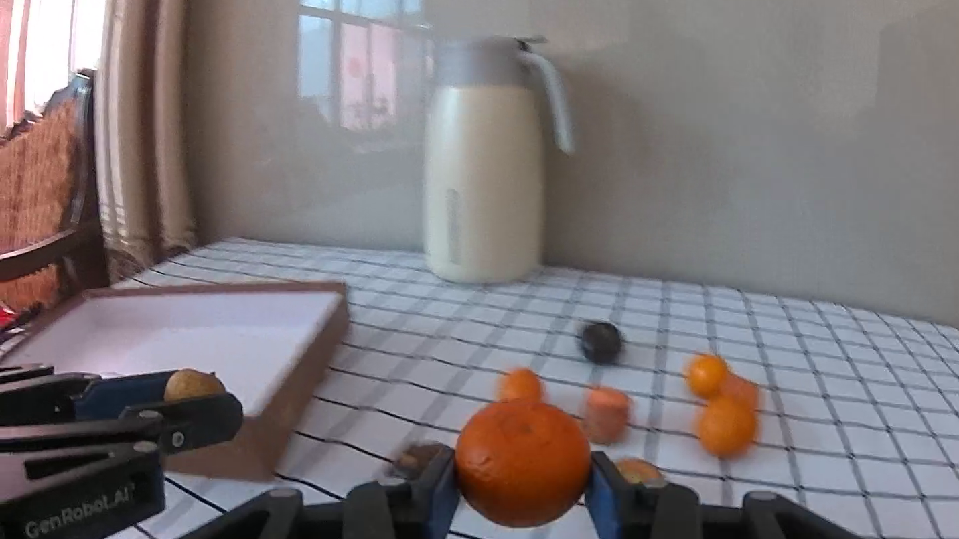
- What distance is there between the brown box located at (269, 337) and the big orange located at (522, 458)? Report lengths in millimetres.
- I get 364 millimetres.
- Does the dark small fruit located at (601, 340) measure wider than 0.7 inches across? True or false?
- True.
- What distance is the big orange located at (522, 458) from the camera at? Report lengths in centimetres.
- I'd say 12.4 centimetres.
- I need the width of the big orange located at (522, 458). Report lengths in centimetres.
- Around 3.5 centimetres across.
